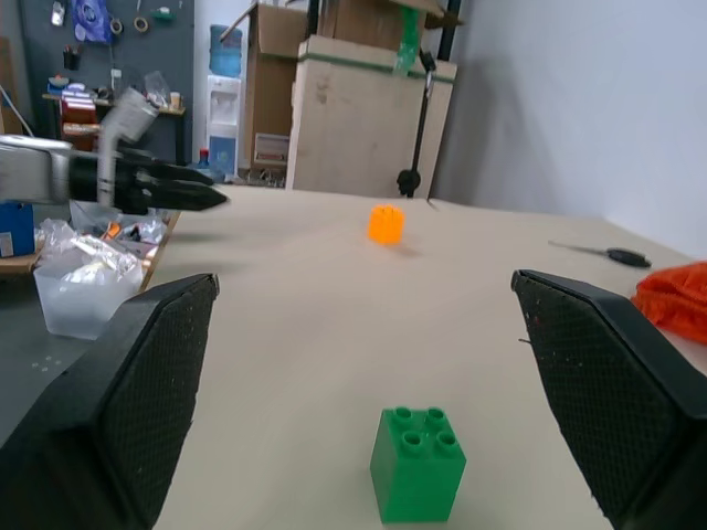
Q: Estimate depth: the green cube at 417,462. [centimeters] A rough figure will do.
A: 19
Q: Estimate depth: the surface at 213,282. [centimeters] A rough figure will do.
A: 10
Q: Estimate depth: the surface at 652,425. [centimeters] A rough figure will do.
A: 6
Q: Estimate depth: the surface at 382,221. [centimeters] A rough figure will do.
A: 54
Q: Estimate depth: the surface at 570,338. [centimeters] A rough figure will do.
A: 8
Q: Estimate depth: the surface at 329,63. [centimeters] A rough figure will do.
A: 116
